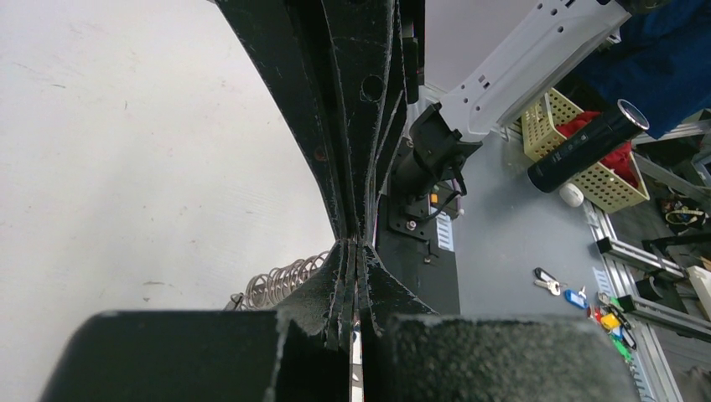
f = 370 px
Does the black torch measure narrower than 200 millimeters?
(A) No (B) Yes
B
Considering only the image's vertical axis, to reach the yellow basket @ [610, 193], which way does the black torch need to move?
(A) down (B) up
A
